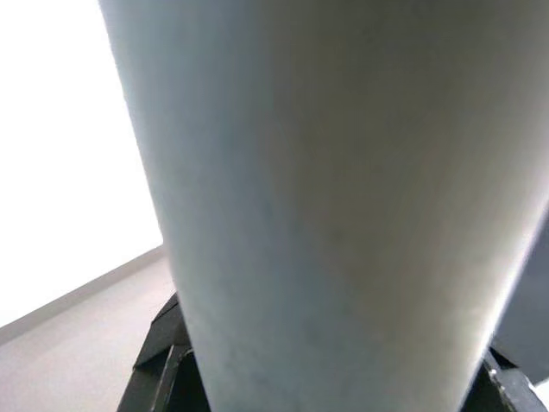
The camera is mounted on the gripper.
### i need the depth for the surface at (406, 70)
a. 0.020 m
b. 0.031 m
b

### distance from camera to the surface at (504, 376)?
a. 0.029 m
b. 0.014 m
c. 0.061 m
c

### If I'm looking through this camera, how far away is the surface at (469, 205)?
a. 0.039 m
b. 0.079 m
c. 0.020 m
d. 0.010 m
a

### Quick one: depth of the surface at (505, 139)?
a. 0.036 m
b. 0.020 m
a

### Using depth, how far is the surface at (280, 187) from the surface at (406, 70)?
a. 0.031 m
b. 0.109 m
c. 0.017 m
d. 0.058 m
c

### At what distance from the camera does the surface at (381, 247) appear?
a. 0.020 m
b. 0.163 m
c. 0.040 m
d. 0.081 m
c

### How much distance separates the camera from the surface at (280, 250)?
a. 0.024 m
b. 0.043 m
b

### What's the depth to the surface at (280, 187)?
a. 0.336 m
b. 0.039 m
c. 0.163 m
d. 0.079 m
b

